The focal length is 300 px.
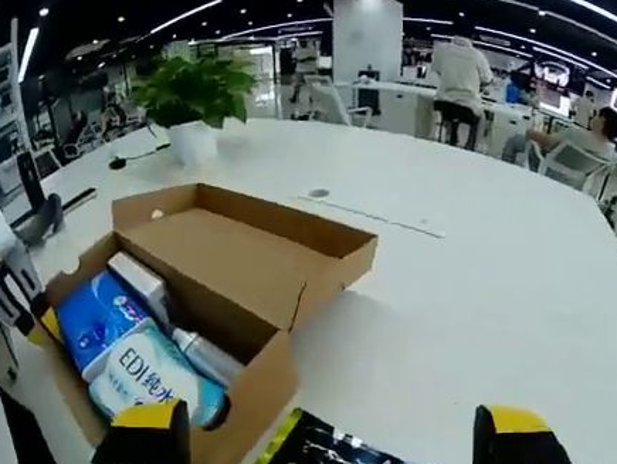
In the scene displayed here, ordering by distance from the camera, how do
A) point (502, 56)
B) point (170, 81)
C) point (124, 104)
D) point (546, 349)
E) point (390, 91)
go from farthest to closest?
point (124, 104) > point (502, 56) > point (390, 91) > point (170, 81) > point (546, 349)

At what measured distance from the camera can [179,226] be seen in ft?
1.22

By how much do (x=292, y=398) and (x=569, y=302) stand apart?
0.41 metres

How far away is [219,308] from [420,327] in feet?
0.70

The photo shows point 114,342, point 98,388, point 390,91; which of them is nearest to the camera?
point 98,388

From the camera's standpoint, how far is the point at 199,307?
0.26 meters

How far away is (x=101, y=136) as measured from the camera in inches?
173.85

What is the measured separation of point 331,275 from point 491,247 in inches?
13.28

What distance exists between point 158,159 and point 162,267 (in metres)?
0.80

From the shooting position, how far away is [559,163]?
5.103ft

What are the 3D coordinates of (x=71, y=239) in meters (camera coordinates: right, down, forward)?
(-0.537, -0.008, 0.524)

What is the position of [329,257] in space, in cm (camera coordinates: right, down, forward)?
(2.5, 2.9, 34.4)

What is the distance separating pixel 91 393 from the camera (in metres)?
0.19

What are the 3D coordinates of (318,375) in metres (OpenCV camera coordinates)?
(0.009, 0.135, 0.261)

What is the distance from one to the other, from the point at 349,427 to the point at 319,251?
20.0cm

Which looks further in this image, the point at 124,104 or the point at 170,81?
the point at 124,104

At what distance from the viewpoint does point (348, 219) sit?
50.1 centimetres

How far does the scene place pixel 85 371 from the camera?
0.20 meters

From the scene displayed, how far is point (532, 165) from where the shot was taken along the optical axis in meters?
1.87

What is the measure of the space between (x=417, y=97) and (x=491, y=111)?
0.77 m

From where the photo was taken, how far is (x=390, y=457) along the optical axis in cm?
18.4

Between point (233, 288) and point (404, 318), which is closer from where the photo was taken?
point (233, 288)

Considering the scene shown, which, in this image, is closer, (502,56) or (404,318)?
(404,318)
